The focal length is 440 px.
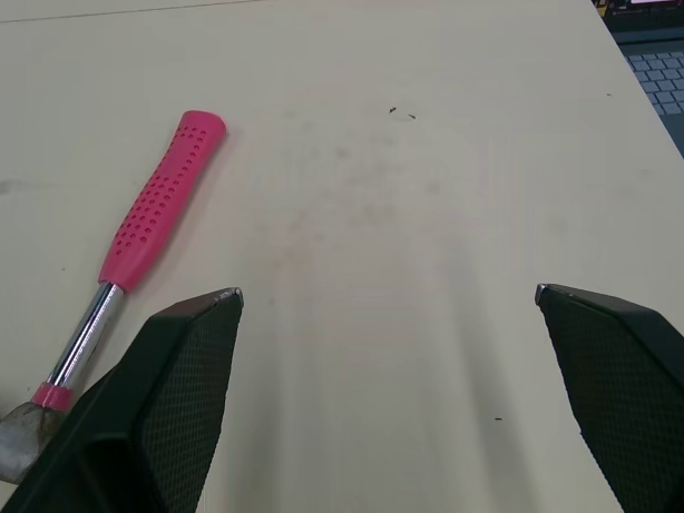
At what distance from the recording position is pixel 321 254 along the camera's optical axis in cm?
19.0

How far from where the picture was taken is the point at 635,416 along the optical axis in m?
0.067

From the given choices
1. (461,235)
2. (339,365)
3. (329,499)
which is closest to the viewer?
(329,499)

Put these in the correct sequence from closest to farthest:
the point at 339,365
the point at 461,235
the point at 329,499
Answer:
the point at 329,499 → the point at 339,365 → the point at 461,235

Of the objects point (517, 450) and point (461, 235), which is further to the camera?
point (461, 235)

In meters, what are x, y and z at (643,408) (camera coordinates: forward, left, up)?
(0.065, -0.046, -0.023)

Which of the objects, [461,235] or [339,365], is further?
[461,235]

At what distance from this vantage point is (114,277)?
7.19 inches

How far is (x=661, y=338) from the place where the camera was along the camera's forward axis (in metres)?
0.066

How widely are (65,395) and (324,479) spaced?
0.102 m

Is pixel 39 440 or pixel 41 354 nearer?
pixel 39 440

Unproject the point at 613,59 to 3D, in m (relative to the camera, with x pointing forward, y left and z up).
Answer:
(0.247, -0.155, 0.113)

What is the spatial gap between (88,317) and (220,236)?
6.2 centimetres

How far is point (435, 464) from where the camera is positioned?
144 mm

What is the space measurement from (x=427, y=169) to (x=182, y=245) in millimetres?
119

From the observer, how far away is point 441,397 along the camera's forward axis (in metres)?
0.155

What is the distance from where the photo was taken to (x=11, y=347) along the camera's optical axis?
0.176 m

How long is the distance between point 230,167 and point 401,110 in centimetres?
9.4

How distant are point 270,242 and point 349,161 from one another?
0.190ft

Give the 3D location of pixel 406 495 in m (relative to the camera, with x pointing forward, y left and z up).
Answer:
(0.140, -0.021, -0.078)

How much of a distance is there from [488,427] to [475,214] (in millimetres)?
92

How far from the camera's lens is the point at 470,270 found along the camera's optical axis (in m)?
0.181

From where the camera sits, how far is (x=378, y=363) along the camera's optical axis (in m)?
0.163
